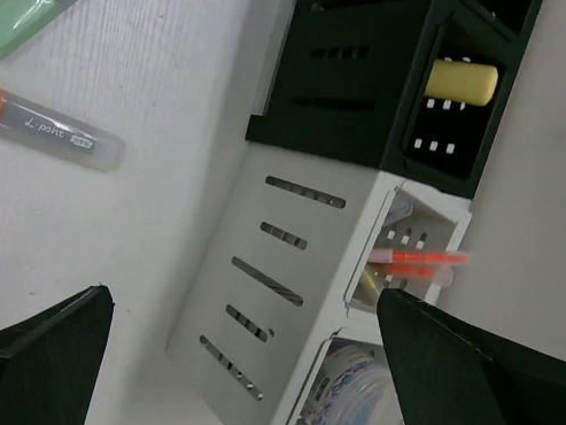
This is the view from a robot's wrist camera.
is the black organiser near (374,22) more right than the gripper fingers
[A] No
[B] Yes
B
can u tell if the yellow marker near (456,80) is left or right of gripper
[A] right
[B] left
A
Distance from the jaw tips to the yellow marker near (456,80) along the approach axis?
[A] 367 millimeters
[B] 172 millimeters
B
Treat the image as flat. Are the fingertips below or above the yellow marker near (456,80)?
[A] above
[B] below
B
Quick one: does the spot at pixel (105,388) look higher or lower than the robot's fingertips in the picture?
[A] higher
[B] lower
B
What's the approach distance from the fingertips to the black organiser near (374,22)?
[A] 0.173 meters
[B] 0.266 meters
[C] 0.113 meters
A
